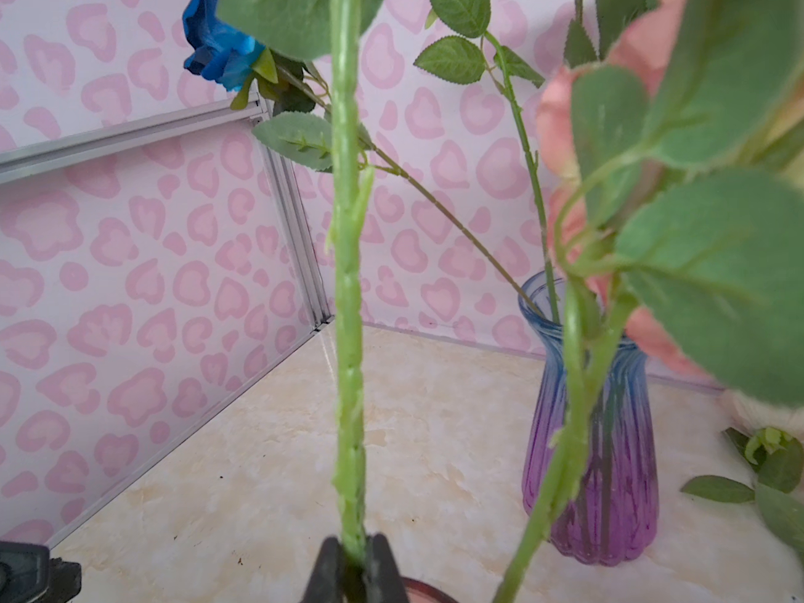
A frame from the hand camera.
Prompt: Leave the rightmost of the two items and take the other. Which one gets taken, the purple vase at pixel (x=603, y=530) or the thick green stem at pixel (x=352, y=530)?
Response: the thick green stem

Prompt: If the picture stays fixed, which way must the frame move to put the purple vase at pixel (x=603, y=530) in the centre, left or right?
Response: right

